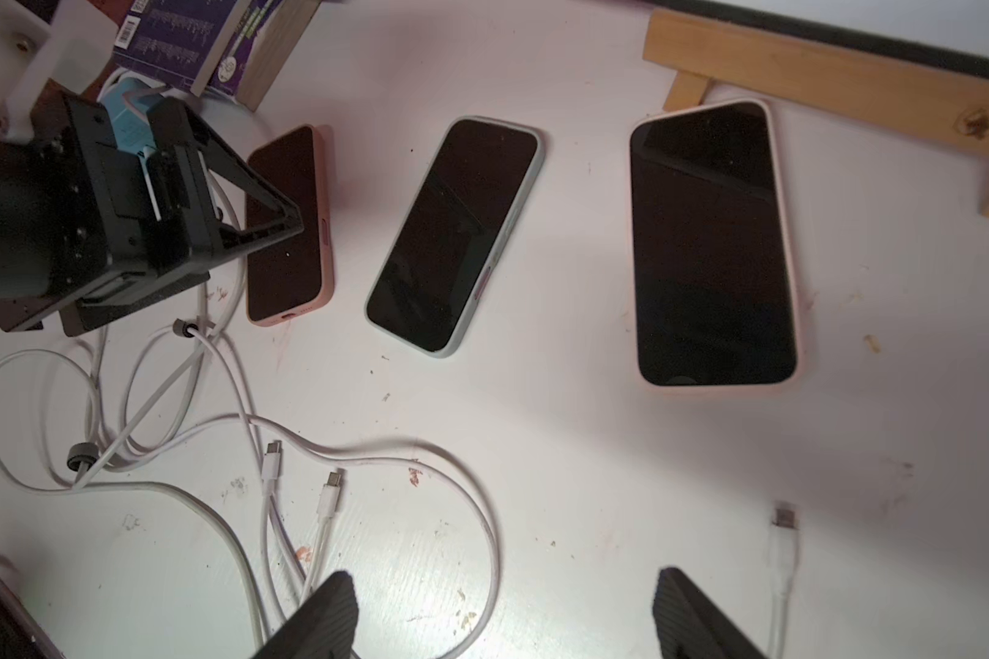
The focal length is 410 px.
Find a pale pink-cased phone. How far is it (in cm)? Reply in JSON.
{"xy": [714, 242], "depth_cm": 21.6}
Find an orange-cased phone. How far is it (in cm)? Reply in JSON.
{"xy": [293, 276], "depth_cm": 31.1}
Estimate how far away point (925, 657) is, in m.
0.17
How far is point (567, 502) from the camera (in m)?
0.22
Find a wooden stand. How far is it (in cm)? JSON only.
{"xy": [861, 83], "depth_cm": 16.7}
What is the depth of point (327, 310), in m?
0.30
